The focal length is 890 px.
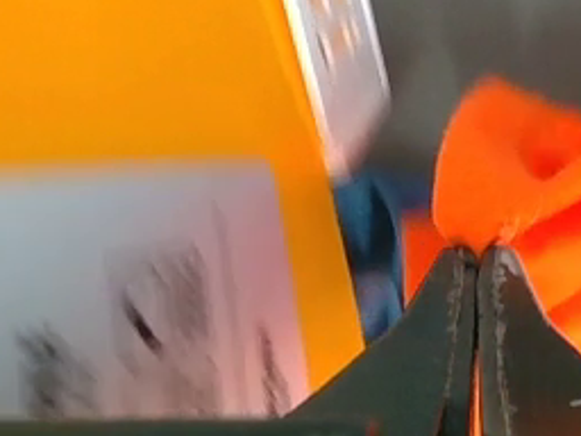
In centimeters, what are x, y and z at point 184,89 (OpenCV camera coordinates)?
(-1.7, -2.2, 15.6)

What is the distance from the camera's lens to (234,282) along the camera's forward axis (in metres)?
0.160

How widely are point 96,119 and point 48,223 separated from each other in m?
0.018

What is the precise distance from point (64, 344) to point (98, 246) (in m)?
0.015

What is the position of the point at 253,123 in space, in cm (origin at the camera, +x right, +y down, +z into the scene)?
(-0.7, -1.8, 17.3)

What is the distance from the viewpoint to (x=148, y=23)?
0.151 meters

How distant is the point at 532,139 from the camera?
261mm

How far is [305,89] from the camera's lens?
19.4cm

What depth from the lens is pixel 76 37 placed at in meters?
0.137

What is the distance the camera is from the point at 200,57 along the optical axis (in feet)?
0.529

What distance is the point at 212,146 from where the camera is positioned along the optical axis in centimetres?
16.1

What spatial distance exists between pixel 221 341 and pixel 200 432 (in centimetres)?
12.0

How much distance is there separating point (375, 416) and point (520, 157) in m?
0.190

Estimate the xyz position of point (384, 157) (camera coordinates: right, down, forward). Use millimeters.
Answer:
(30, -19, 284)

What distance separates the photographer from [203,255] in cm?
15.4

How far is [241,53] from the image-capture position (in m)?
0.173
